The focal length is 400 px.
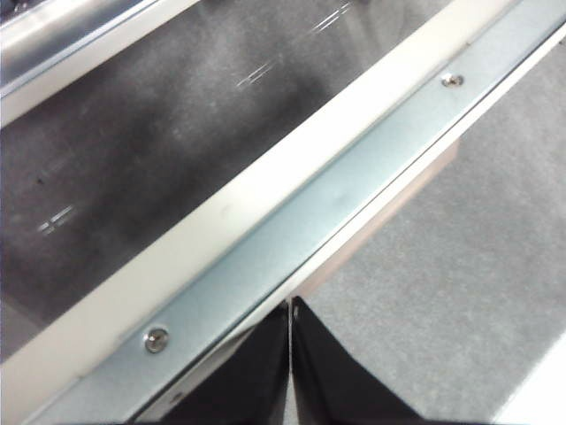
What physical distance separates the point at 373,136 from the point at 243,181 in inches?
1.60

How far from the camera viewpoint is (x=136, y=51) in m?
0.232

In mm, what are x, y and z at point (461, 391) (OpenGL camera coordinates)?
(98, -102, -230)

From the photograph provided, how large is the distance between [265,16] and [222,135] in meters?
0.083

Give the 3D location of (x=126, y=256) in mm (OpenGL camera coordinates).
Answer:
(-85, -23, -210)

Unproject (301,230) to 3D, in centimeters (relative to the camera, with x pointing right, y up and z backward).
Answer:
(0.3, -0.5, -11.0)

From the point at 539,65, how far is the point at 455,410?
0.236 metres

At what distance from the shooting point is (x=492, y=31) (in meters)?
0.129

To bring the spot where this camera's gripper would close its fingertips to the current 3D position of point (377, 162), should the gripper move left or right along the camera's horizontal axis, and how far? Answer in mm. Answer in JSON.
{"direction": "right", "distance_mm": 24}

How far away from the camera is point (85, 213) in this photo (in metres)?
0.211

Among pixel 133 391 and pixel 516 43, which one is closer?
pixel 133 391

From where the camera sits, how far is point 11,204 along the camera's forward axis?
8.12 inches

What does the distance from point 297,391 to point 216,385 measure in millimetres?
32

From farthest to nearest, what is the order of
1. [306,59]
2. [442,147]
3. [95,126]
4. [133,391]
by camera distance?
1. [306,59]
2. [95,126]
3. [442,147]
4. [133,391]

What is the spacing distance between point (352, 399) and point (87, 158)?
7.83 inches

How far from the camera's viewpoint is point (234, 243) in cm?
10.9

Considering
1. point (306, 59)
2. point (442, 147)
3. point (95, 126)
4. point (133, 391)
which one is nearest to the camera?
point (133, 391)

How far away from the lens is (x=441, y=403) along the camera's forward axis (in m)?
0.226

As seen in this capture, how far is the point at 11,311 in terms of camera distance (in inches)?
7.78

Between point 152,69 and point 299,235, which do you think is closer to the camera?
point 299,235

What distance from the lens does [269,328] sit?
0.322 ft

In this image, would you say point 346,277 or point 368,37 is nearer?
point 346,277

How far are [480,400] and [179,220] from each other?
0.651ft

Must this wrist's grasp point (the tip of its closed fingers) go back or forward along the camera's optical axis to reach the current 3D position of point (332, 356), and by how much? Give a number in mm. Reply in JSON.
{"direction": "back", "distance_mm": 38}

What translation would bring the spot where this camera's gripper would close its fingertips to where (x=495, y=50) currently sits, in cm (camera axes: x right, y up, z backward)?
(6.3, 8.0, -0.3)

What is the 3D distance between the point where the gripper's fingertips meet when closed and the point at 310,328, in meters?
0.026

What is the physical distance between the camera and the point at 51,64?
0.187 metres
